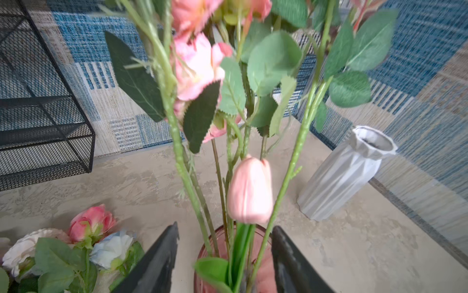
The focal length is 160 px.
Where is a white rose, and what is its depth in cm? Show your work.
Position in the image: (111, 248)
Edges: (104, 238), (117, 257)
Span in pixels = √((117 - 104)² + (257 - 238)²) = 23 px
Actual span ≈ 4.0 cm
Depth = focal length × actual span / span in pixels = 160 × 4.0 / 23 = 27.8 cm
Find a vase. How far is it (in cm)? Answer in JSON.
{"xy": [351, 165], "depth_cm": 30.4}
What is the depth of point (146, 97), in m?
0.12
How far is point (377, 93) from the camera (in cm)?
51.8
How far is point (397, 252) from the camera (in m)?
0.40
